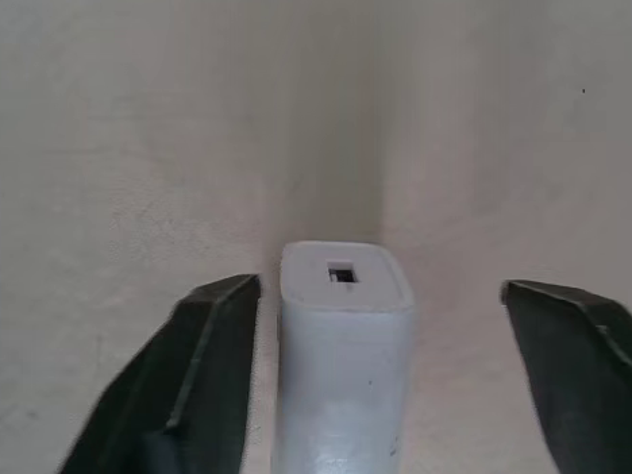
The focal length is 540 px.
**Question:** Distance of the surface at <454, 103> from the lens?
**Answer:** About 11.5 cm.

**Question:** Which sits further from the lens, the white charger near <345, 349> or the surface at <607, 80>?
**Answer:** The surface at <607, 80>.

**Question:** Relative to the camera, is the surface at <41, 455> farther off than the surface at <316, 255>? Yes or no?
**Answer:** Yes.

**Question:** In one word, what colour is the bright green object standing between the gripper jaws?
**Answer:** White

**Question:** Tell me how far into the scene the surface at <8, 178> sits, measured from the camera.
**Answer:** About 11.5 cm.

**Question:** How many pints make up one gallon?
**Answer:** Eight pints

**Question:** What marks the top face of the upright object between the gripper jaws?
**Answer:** A small, dark rectangular opening

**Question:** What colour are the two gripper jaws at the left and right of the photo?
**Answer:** Black or dark grey

